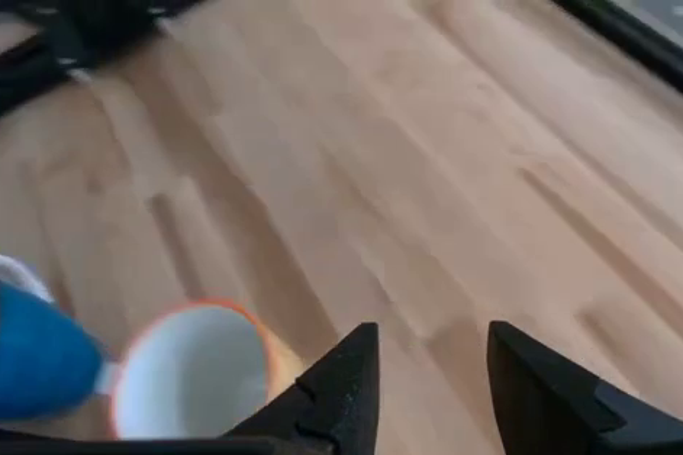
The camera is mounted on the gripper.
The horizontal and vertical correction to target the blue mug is 9.2 inches left and 3.7 inches down.
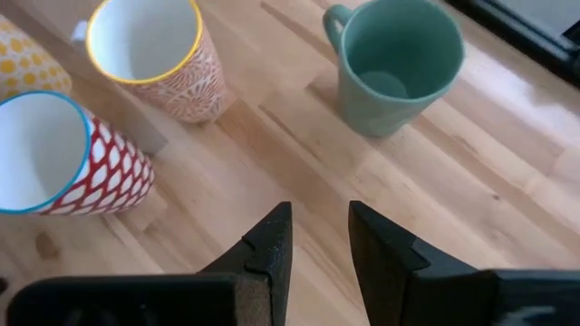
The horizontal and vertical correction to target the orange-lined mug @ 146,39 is 5.0 inches left and 2.6 inches up.
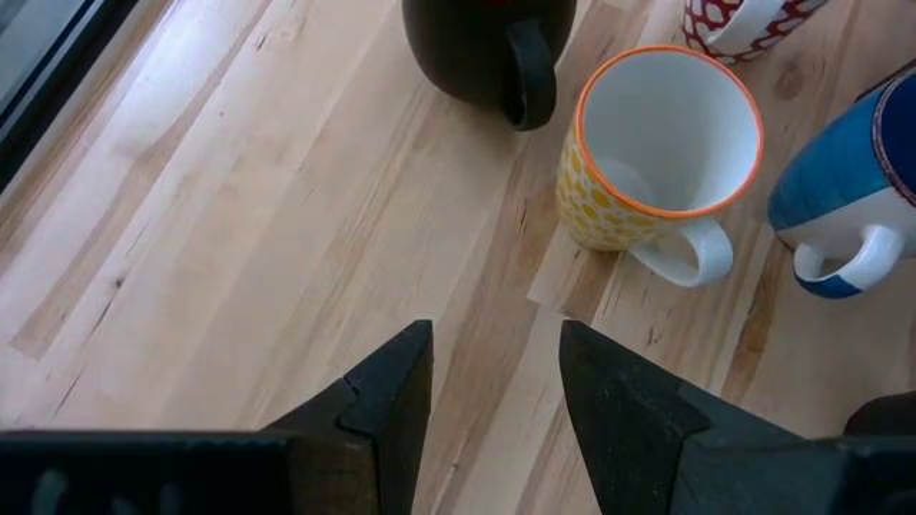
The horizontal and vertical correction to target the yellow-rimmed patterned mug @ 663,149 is 4.3 inches right and 1.0 inches up.
